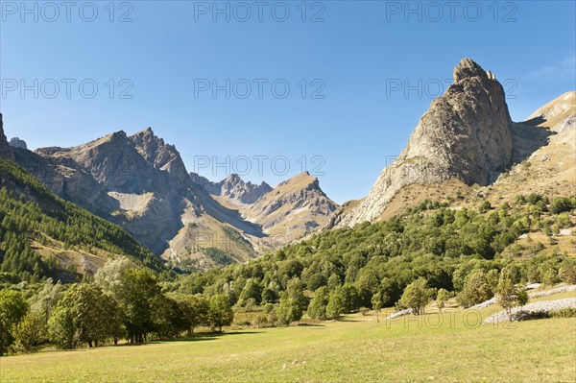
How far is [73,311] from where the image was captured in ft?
219

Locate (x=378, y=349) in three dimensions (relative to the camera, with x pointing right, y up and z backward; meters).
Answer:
(10.40, -18.17, -42.31)

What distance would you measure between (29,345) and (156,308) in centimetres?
2327

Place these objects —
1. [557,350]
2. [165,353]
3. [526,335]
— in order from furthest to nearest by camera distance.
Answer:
[165,353] → [526,335] → [557,350]

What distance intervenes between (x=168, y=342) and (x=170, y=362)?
112 feet

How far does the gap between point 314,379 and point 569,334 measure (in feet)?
101

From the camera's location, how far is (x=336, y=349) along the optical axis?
147 ft

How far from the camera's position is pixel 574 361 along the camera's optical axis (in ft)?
96.8

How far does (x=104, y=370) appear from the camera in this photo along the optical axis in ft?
127

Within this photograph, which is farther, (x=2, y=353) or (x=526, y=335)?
(x=2, y=353)

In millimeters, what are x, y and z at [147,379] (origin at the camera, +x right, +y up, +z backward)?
(-12282, -16432, -32219)

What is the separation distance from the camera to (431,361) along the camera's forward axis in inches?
1329

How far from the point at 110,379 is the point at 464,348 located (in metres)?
34.8

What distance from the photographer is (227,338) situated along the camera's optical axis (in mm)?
76750

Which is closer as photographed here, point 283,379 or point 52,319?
point 283,379

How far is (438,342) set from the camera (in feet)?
148

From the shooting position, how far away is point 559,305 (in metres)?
58.6

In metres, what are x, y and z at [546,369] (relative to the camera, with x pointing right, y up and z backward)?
(19.76, -13.56, -28.17)

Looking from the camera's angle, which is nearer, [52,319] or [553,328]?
[553,328]

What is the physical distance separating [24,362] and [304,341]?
39907 mm

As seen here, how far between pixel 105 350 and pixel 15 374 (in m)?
24.7

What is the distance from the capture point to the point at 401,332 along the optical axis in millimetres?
58406

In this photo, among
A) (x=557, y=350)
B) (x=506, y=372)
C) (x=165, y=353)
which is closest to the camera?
(x=506, y=372)
